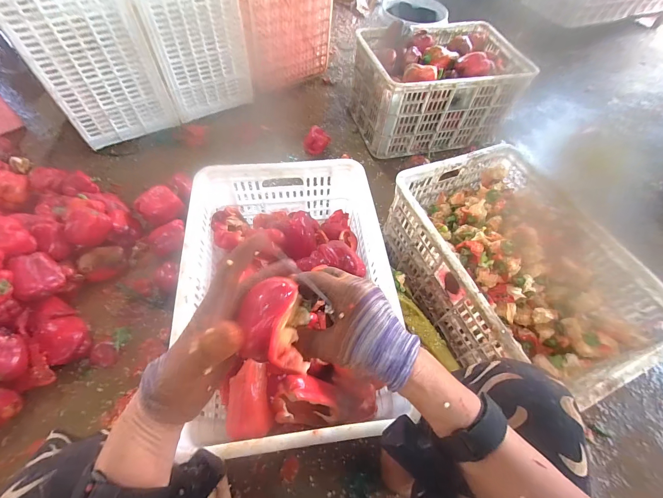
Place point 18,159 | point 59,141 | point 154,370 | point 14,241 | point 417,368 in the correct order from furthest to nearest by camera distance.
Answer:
point 59,141, point 18,159, point 14,241, point 417,368, point 154,370

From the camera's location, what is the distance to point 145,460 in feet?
0.737

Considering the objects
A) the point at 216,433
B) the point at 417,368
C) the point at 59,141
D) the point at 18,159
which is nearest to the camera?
the point at 417,368

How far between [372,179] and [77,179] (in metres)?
0.882

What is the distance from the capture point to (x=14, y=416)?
2.019 feet

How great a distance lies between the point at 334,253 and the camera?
1.952 ft

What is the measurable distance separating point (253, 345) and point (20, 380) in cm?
67.8

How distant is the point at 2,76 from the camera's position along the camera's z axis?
4.032ft

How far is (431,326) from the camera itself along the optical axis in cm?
70.8

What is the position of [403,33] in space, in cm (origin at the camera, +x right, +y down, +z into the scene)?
(23.0, -69.0, 96.3)

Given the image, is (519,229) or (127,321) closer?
(519,229)

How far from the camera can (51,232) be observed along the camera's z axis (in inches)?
28.56

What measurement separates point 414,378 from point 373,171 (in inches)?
34.91

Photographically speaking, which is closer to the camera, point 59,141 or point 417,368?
point 417,368

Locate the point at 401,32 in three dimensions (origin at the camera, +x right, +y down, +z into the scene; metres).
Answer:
(0.223, -0.691, 0.961)

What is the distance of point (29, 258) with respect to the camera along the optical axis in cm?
67.2

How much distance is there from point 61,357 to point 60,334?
0.165 feet

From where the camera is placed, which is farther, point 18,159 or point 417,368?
point 18,159

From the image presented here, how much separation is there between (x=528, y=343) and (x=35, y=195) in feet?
4.409

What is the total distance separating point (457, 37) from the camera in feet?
3.403

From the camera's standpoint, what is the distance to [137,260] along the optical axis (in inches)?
31.64

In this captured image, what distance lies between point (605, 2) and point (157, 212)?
7.311ft

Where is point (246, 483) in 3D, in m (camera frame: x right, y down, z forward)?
(-0.168, 0.466, 0.598)
